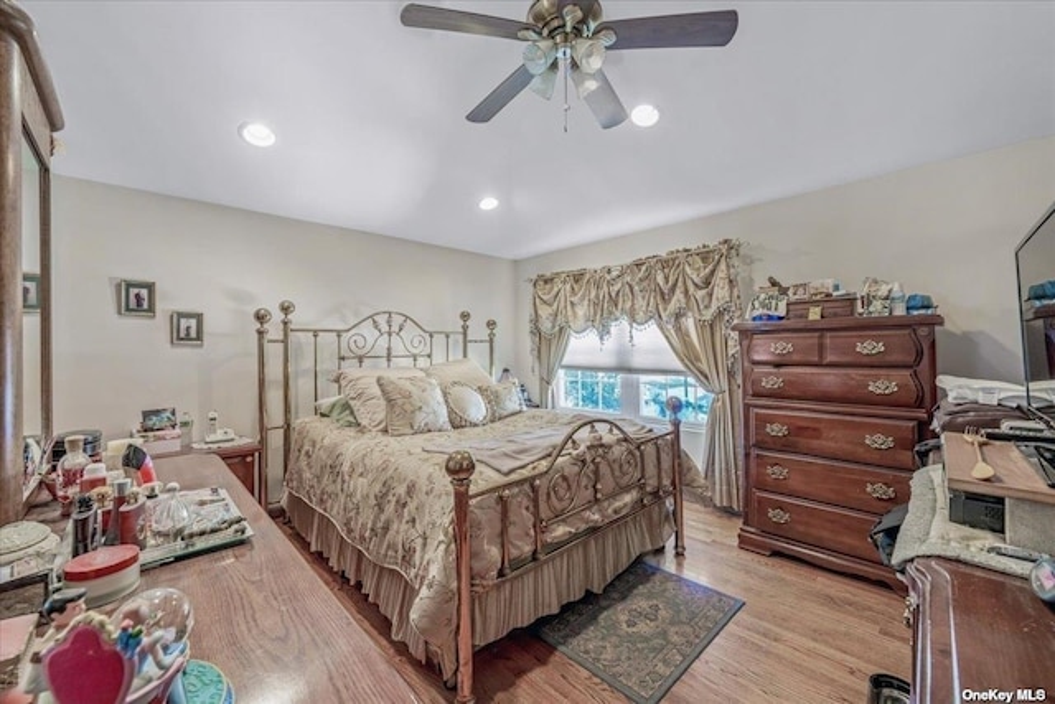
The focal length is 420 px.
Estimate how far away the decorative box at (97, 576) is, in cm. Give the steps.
Endpoints: (62, 576), (140, 576)
Actual size: about 14.4 cm
Apparent size = 140 - 62 = 78 px
Depth = focal length * actual size / apparent size = 420 * 14.4 / 78 = 77.5 cm
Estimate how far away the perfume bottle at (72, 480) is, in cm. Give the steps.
Endpoints: (81, 435), (62, 514)
Actual size: about 23.3 cm
Apparent size = sqrt((81 - 62)^2 + (514 - 435)^2) = 81 px
Depth = focal length * actual size / apparent size = 420 * 23.3 / 81 = 120.8 cm
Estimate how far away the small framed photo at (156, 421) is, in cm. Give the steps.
Endpoints: (140, 422), (177, 417)
Actual size: about 24.7 cm
Apparent size = sqrt((177 - 140)^2 + (422 - 417)^2) = 37 px
Depth = focal length * actual size / apparent size = 420 * 24.7 / 37 = 280.4 cm
